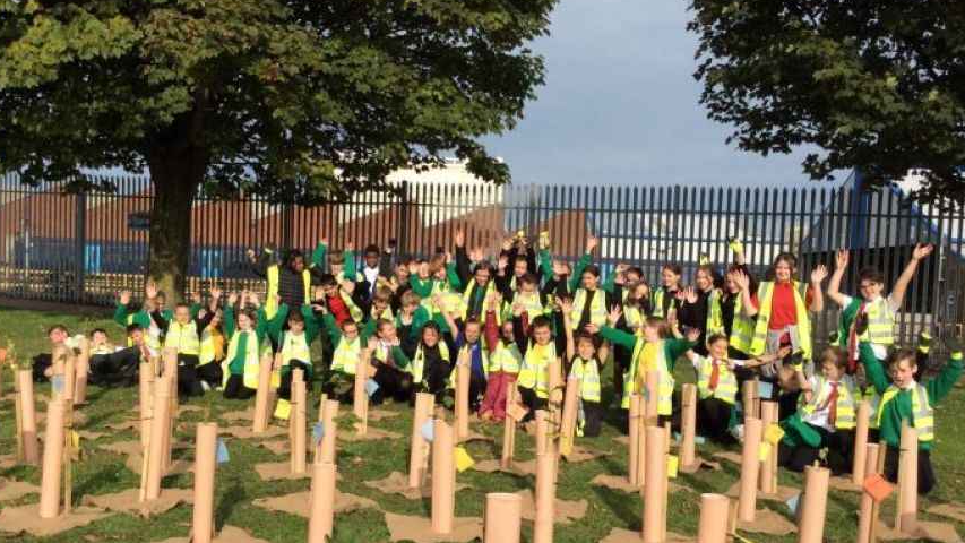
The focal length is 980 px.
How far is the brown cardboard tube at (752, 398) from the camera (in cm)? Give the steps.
Edge pixels: (751, 379), (750, 418)
Physical size ≈ 30.9 cm
Size in the image = sqrt((751 - 750)^2 + (418 - 379)^2) = 39 px
Distance = focal length * physical size / size in the image = 980 * 30.9 / 39 = 776.5 cm
